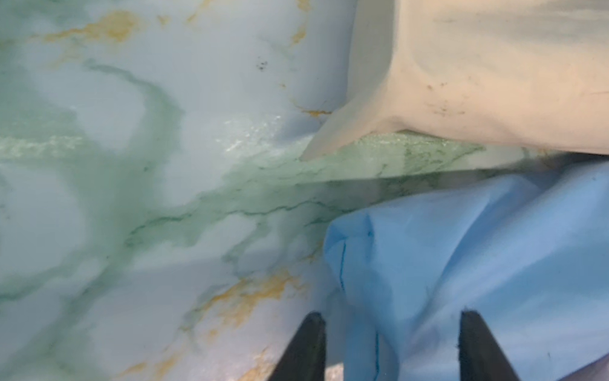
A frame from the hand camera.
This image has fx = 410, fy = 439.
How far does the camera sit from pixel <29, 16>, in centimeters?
About 11.0 cm
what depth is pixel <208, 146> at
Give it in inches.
About 5.0 in
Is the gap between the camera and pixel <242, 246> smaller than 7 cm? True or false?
False
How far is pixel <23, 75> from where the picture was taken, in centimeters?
About 11.3 cm
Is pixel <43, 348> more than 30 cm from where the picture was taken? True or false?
False
